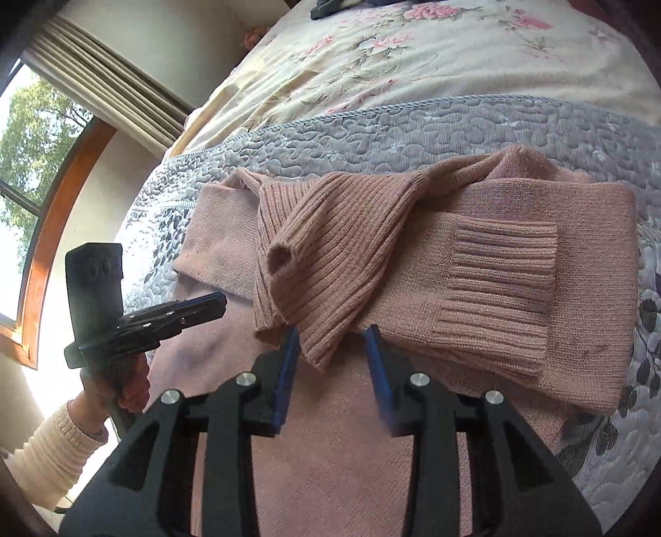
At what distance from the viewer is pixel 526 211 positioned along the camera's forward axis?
0.425 ft

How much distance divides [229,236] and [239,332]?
130 millimetres

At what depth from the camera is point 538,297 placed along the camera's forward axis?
10.9 centimetres

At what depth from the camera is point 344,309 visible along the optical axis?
0.176m

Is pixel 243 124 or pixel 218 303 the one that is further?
pixel 243 124

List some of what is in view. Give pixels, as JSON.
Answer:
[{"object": "window", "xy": [24, 165]}]

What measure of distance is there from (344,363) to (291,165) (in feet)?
0.877

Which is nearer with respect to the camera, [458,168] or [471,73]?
[458,168]

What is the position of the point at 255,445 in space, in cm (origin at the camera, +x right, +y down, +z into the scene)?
(-6.7, 15.4, 17.8)

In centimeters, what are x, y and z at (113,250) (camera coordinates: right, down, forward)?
(-23.1, -2.2, 19.5)

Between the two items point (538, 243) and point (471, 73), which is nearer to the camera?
point (538, 243)

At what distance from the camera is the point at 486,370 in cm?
12.5

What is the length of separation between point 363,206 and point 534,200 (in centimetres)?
12.8

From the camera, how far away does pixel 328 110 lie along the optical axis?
337mm

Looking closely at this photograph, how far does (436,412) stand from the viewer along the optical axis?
0.062m

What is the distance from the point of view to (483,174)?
0.530 ft

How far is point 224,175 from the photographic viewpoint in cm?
39.7

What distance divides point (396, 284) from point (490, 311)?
2.78 inches
